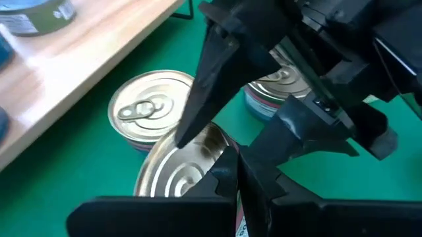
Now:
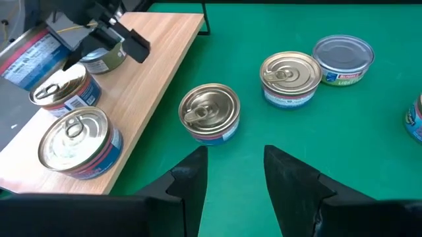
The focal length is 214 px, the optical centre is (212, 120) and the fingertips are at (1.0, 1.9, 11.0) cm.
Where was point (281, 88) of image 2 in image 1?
[270, 91]
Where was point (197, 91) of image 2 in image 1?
[149, 78]
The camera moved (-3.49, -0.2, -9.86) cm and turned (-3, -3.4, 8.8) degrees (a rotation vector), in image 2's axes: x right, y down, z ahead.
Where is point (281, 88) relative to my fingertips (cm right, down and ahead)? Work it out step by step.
Match in image 1: (270, 91)
Lens distortion: small
Corrected for the turn = (270, 91) rotated by (3, 3.4, -8.8) degrees = (278, 69)
Disparity in y = 69 - 88 = -19 px
Pixels from centre = 69 - 120 = -51 px
Depth = (focal length · move down - pixels from centre · move ahead) / disparity = (214 · (-0.2) - (-51) · (-9.86)) / (-19) = (-42.8 - 502.86) / (-19) = -545.66 / (-19) = 28.7 cm
Right of the camera = (x - centre x) · depth / focal length = (281 - 212) · 28.7 / 214 = 9.3 cm
Down from the camera = (y - centre y) · depth / focal length = (88 - 120) · 28.7 / 214 = -4.3 cm
Offset = (right, down, depth) - fingertips = (9.3, -4.3, 28.7) - (1.0, 1.9, 11.0) = (8.3, -6.2, 17.7) cm
If I closed now, would that point be between the fingertips? no
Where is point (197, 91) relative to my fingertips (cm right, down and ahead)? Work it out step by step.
Match in image 1: (149, 78)
Lens distortion: small
Corrected for the turn = (149, 78) rotated by (3, 3.4, -8.8) degrees = (155, 76)
Disparity in x = 155 - 197 = -42 px
Pixels from centre = 155 - 212 = -57 px
Depth = (focal length · move right - pixels from centre · move ahead) / disparity = (214 · (-3.49) - (-57) · (-9.86)) / (-42) = (-746.86 - 562.02) / (-42) = -1308.88 / (-42) = 31.2 cm
Right of the camera = (x - centre x) · depth / focal length = (197 - 212) · 31.2 / 214 = -2.2 cm
Down from the camera = (y - centre y) · depth / focal length = (91 - 120) · 31.2 / 214 = -4.2 cm
Offset = (right, down, depth) - fingertips = (-2.2, -4.2, 31.2) - (1.0, 1.9, 11.0) = (-3.2, -6.1, 20.2) cm
If I closed now, would that point be between the fingertips? no
